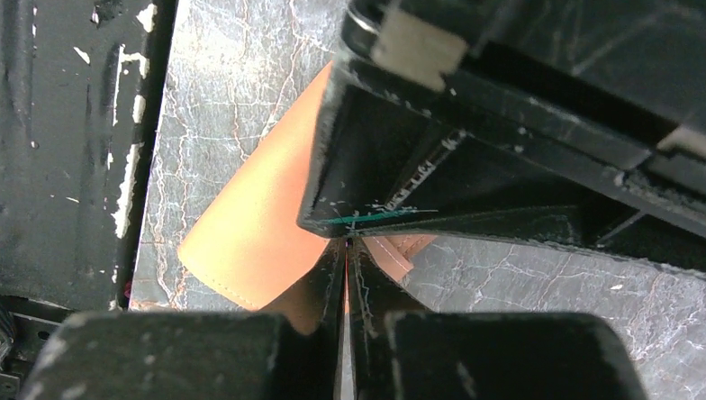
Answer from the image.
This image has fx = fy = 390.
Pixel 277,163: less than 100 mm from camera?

no

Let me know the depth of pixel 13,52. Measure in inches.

I'd estimate 5.5 in.

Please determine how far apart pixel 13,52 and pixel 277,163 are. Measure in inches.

My estimate is 4.0 in.

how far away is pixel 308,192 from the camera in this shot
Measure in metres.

I'd estimate 0.111 m.

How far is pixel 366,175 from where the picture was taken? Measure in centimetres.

About 9.9 cm.

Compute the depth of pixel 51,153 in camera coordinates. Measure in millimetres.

Its depth is about 155 mm.

